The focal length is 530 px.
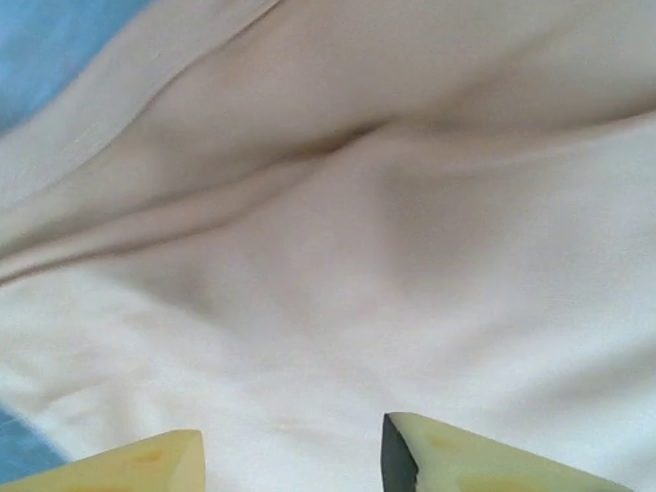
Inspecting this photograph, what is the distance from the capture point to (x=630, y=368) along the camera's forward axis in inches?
5.46

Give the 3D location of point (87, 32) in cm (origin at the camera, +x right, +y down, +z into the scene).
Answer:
(-4.7, -4.2, 9.9)

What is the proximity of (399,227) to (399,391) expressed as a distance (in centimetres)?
4.6

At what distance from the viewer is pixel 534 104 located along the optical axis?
110mm

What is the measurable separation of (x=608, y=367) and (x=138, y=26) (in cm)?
13.6

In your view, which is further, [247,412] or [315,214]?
[247,412]

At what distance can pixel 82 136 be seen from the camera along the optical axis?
0.353ft

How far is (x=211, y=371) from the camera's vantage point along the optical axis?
13.4cm

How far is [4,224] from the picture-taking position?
11.5 centimetres

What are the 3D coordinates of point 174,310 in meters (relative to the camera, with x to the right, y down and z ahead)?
(-0.038, 0.016, 0.126)

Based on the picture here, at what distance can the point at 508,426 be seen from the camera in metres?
0.145

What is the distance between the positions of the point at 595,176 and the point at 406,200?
4.1cm

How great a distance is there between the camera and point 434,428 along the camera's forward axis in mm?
80

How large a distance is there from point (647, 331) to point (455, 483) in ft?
0.304

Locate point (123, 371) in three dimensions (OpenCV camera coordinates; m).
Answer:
(-0.053, 0.033, 0.132)

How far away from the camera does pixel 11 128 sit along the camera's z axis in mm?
106

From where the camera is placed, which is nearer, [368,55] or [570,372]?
[368,55]

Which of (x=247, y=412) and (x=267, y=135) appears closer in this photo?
(x=267, y=135)

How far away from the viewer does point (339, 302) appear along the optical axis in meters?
0.127

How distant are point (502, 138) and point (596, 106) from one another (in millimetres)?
19
